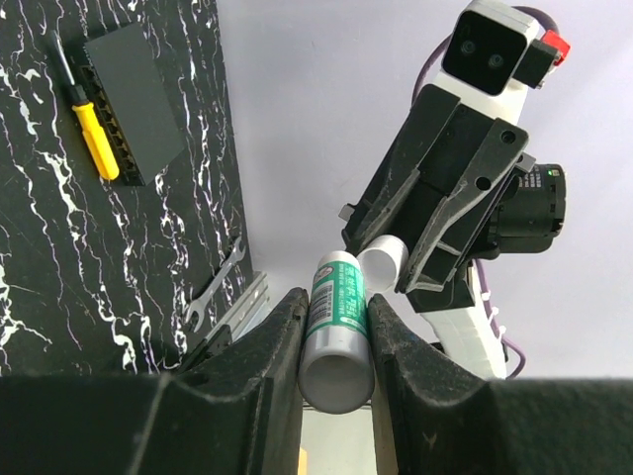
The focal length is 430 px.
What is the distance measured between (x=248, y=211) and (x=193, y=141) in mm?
233

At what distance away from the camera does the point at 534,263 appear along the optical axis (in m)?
0.75

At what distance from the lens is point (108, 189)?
49.1 cm

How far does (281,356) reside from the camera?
0.09 metres

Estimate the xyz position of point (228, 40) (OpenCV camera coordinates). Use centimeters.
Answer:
(-15.2, -34.6, 76.0)

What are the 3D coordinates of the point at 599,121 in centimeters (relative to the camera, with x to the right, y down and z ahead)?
(44.3, -18.2, 63.7)

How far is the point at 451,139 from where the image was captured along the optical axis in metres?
0.24

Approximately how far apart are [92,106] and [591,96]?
68.0cm

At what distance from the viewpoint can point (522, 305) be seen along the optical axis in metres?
0.79

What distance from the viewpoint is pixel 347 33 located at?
0.72 m

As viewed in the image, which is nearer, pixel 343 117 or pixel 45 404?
pixel 45 404

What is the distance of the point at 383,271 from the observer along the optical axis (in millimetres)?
181

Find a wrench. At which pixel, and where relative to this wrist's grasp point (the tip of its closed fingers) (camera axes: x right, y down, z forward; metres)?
(212, 284), offset (-0.177, 0.058, 0.566)

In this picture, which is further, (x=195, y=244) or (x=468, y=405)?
(x=195, y=244)

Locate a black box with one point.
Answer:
(135, 99)

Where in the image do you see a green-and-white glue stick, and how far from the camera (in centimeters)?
(338, 327), 11.4 centimeters

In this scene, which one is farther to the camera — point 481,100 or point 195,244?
point 195,244

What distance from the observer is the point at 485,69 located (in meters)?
0.25

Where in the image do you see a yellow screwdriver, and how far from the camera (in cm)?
[92, 139], 45.2 cm

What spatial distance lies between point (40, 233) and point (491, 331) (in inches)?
17.99

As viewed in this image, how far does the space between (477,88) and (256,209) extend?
651 mm
